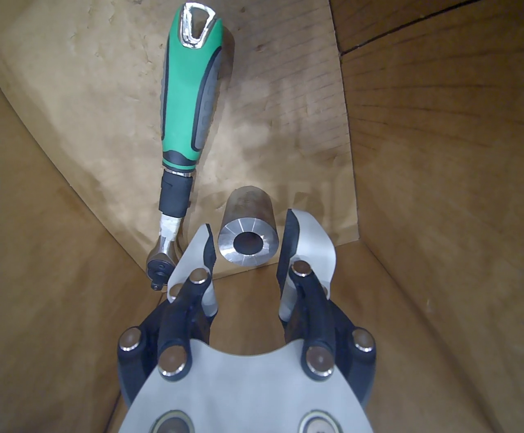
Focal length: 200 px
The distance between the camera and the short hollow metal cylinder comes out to 5 inches.
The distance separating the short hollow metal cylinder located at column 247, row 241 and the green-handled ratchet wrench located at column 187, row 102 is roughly 3 inches.
